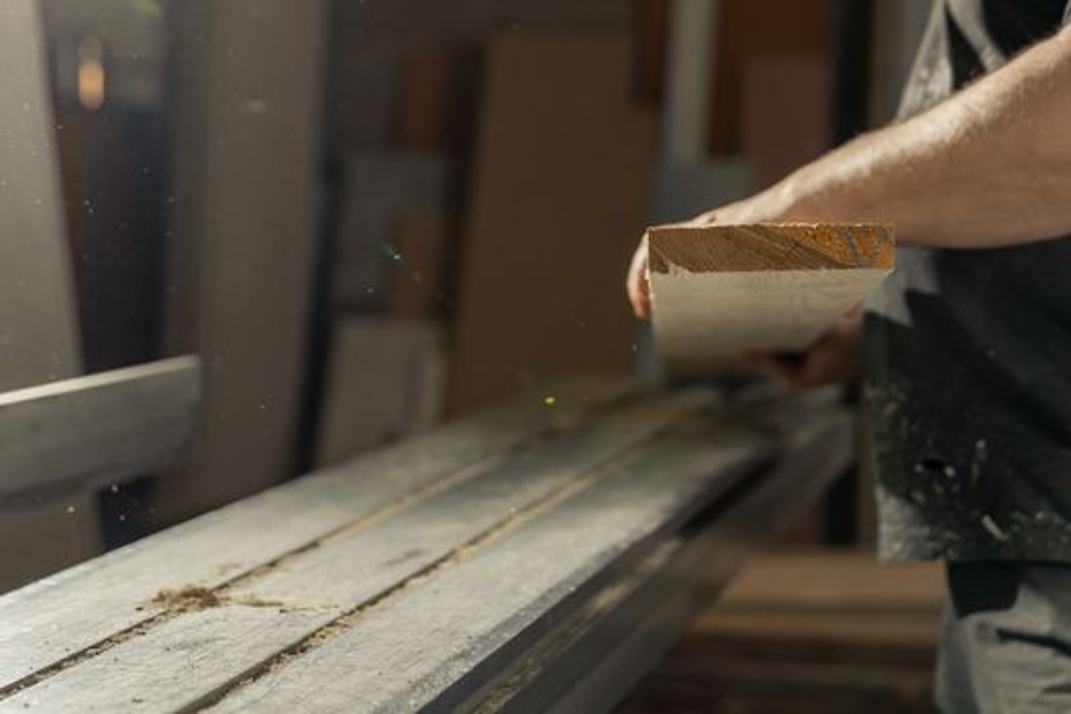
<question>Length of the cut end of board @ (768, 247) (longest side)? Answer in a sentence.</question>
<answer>It's about 0.15 metres long.</answer>
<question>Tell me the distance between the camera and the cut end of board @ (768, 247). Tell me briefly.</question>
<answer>Looks like 1.38 metres.</answer>
